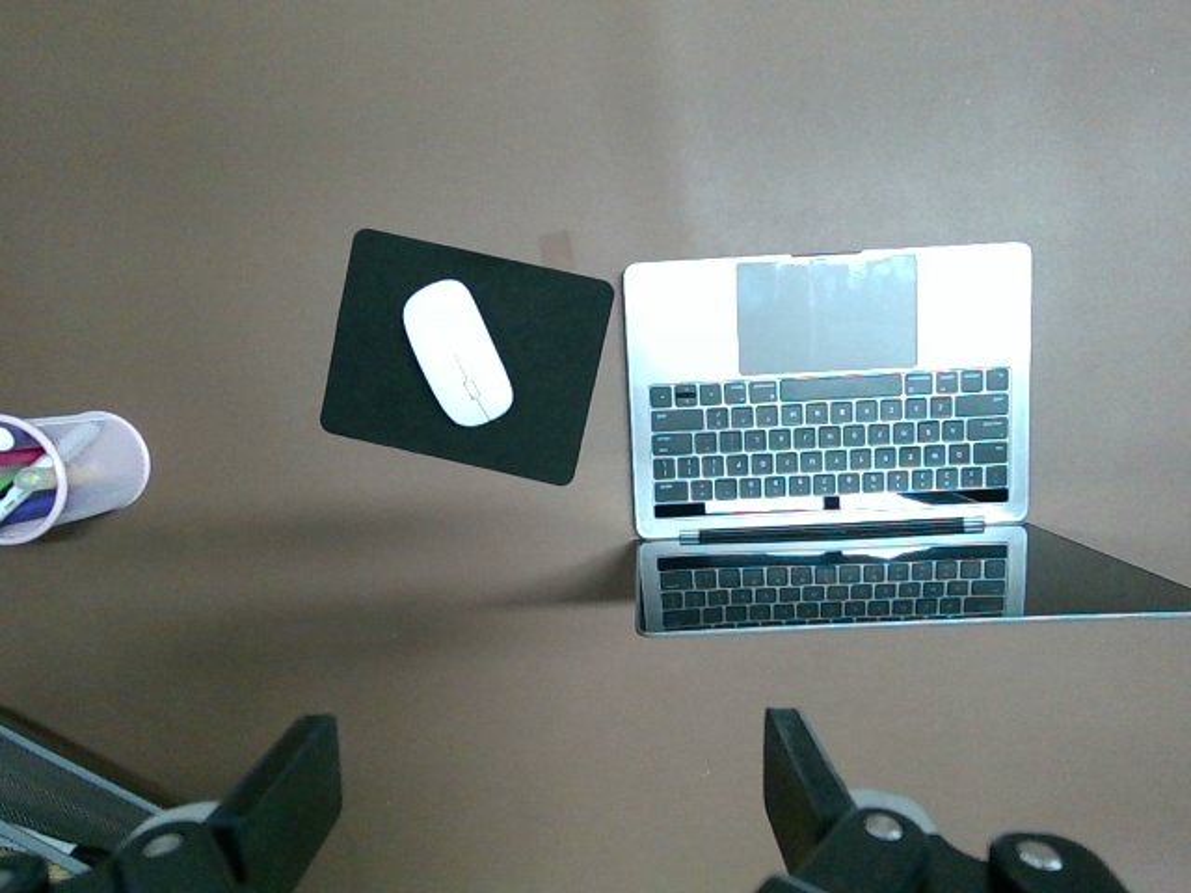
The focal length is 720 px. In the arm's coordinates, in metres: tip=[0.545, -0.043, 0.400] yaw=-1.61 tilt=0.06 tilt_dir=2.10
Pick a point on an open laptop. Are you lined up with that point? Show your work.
Open laptop: pixel (829, 438)
Spot straight below the gripper: (615, 471)
Error right in the image ~ 0.163 m
Error up in the image ~ 0.023 m
Image right, in the arm's axes = (cos(yaw), sin(yaw)) = (cos(-1.61), sin(-1.61)) = (-0.039, -0.999)
Image up, in the arm's axes = (-sin(yaw), cos(yaw)) = (0.999, -0.039)
Move = error right * image right + error up * image up = 0.163 * (-0.039, -0.999) + 0.023 * (0.999, -0.039) = (0.017, -0.164) m
New position = tip + move = (0.545, -0.043) + (0.017, -0.164) = (0.562, -0.207) m
Distance to move = sqrt(0.017**2 + (-0.164)**2) = 0.165 m
Lined up (within 0.02 m)? 0.165 >= 0.02, so no
